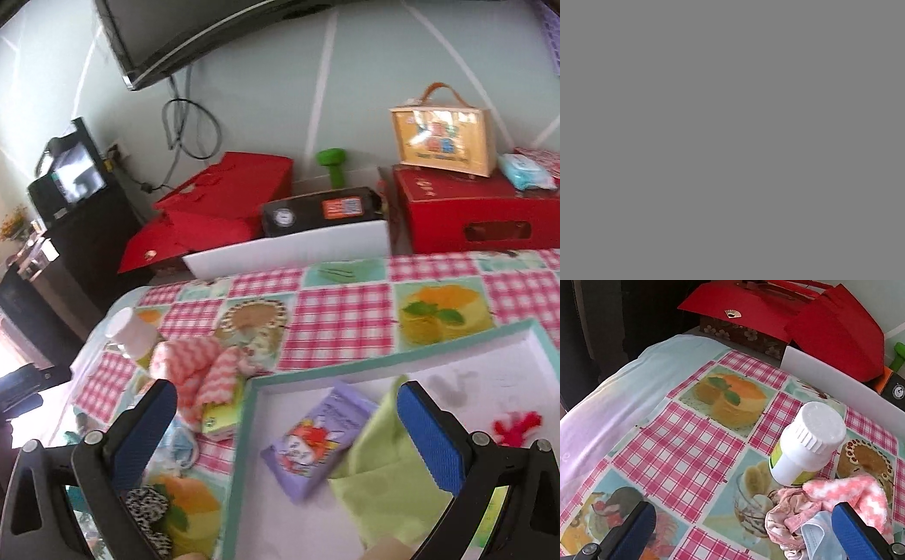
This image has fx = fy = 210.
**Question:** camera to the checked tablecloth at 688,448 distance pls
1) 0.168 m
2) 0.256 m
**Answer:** 2) 0.256 m

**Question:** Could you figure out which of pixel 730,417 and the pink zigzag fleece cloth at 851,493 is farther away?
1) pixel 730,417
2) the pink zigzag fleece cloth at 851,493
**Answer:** 1) pixel 730,417

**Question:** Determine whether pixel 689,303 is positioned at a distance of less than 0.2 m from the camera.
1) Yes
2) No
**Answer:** 2) No

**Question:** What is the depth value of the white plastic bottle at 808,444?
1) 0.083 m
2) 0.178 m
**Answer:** 2) 0.178 m

